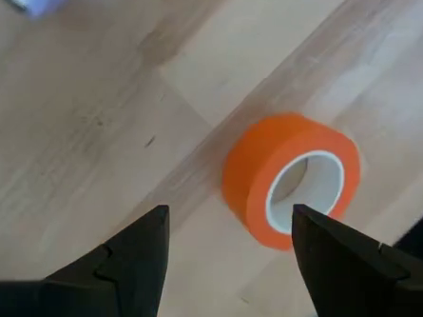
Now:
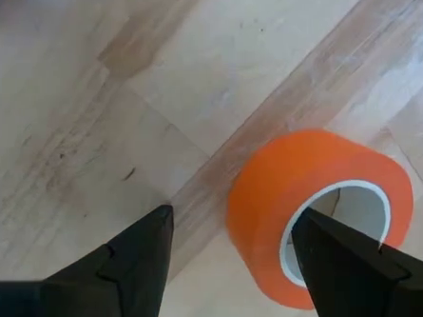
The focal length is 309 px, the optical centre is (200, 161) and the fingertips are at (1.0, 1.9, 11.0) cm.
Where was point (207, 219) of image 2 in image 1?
[208, 179]
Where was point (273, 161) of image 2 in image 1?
[261, 132]
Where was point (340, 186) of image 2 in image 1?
[309, 155]
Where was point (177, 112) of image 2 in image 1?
[191, 93]
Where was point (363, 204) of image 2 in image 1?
[325, 169]
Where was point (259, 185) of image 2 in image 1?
[251, 149]
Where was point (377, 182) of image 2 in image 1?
[335, 152]
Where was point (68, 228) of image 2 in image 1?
[99, 183]
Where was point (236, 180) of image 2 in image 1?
[232, 148]
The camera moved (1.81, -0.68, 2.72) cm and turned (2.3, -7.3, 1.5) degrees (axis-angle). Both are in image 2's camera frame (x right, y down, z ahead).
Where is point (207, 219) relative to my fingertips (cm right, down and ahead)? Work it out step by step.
In image 1: (208, 179)
Lens distortion: small
Corrected for the turn = (208, 179) rotated by (-2.3, 7.3, -1.5) degrees = (248, 191)
Parallax in x = 248 − 207 = 41 px
Pixels from centre = 248 − 200 = 48 px
Depth = (focal length × move right − pixels from centre × move ahead) ÷ parallax = (309 × 1.81 − 48 × 2.72) ÷ 41 = (559.29 − 130.56) ÷ 41 = 428.73 ÷ 41 = 10.5 cm
Right of the camera = (x − centre x) × depth ÷ focal length = (207 − 200) × 10.5 ÷ 309 = 0.2 cm
Down from the camera = (y − centre y) × depth ÷ focal length = (219 − 161) × 10.5 ÷ 309 = 2.0 cm
Offset = (right, down, depth) − fingertips = (0.2, 2.0, 10.5) − (1.0, 1.9, 11.0) = (-0.8, 0.1, -0.5) cm
Between the fingers? yes
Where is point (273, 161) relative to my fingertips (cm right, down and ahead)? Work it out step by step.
In image 1: (261, 132)
Lens distortion: small
Corrected for the turn = (261, 132) rotated by (-2.3, 7.3, -1.5) degrees = (302, 142)
Parallax in x = 302 − 273 = 29 px
Pixels from centre = 302 − 200 = 102 px
Depth = (focal length × move right − pixels from centre × move ahead) ÷ parallax = (309 × 1.81 − 102 × 2.72) ÷ 29 = (559.29 − 277.44) ÷ 29 = 281.85 ÷ 29 = 9.7 cm
Right of the camera = (x − centre x) × depth ÷ focal length = (273 − 200) × 9.7 ÷ 309 = 2.3 cm
Down from the camera = (y − centre y) × depth ÷ focal length = (161 − 161) × 9.7 ÷ 309 = 0.0 cm
Offset = (right, down, depth) − fingertips = (2.3, 0.0, 9.7) − (1.0, 1.9, 11.0) = (1.3, -1.9, -1.3) cm
Between the fingers? no
